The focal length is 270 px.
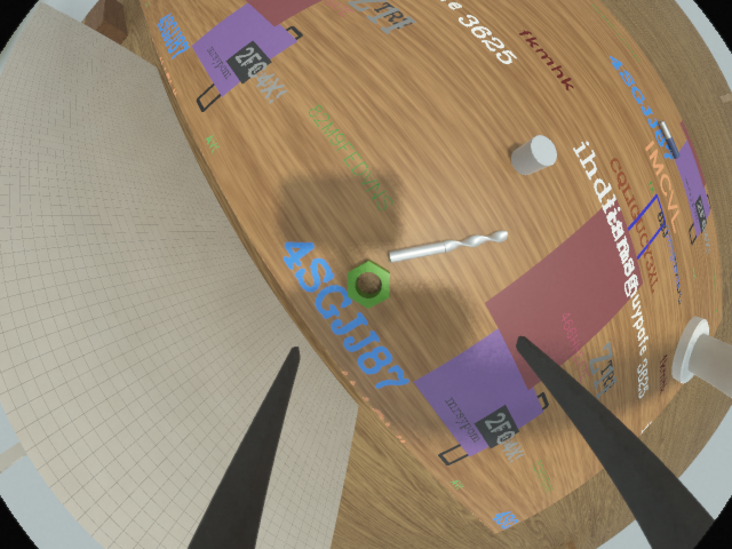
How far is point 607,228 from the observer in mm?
153

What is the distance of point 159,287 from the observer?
0.40 metres

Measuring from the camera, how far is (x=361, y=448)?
2.902 ft

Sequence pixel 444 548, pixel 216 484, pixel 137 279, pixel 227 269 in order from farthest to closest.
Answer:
pixel 444 548 → pixel 227 269 → pixel 137 279 → pixel 216 484

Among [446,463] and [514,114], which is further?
[446,463]

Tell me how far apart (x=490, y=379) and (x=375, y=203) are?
155 mm

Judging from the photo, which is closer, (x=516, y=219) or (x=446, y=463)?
(x=516, y=219)

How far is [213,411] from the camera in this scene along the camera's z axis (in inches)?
14.24

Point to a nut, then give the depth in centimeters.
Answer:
(368,297), 16.5 centimeters

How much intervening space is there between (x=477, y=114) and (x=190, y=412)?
516 mm

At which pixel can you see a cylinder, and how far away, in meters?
(534,156), 0.126 meters

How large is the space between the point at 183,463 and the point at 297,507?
23.9 cm

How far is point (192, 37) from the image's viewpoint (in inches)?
6.15

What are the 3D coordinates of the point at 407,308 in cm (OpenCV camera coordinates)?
(2.8, 2.3, 17.6)

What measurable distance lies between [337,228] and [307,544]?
53.7 cm

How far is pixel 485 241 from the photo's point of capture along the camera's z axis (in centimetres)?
16.1

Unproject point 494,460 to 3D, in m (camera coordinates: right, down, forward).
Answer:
(0.122, 0.177, 0.189)

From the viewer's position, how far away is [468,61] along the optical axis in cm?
14.7

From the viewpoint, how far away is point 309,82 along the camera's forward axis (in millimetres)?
159
